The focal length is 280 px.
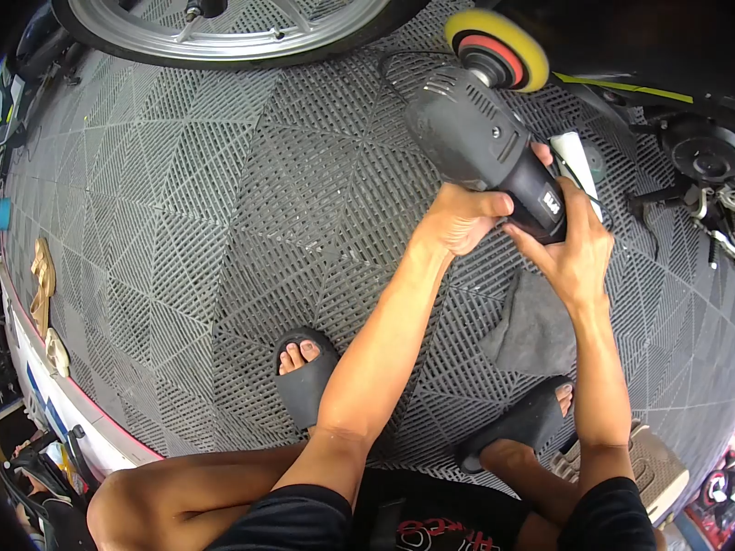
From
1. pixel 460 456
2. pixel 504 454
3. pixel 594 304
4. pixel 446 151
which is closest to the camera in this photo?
pixel 446 151

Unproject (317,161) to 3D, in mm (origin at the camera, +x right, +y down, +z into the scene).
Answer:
(-86, -193, 448)

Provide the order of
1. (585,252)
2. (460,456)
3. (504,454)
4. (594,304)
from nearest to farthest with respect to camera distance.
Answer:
(585,252) < (594,304) < (504,454) < (460,456)

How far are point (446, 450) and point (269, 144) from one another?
696mm

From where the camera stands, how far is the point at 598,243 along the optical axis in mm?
199

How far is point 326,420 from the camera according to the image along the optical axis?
0.872 ft

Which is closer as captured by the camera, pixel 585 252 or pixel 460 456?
pixel 585 252

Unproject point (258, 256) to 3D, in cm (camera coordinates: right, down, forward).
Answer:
(-19.1, -3.4, 47.2)

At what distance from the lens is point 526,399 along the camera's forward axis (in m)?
0.453

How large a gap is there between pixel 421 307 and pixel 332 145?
1.048 feet

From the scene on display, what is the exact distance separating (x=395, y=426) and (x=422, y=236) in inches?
15.86

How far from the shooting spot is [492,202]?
19.7cm

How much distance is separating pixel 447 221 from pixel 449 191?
0.028 m

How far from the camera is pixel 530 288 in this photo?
0.415 meters

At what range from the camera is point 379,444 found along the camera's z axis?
51.4cm

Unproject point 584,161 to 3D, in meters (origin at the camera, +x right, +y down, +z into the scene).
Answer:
(0.375, -0.200, 0.355)

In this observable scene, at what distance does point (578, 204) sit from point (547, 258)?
6.4cm

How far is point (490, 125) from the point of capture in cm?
16.1

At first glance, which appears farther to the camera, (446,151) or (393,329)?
(393,329)

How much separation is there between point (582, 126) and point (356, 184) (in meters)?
0.484

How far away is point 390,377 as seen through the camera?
0.942 ft

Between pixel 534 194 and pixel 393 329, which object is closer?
pixel 534 194

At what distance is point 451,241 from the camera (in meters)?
0.269
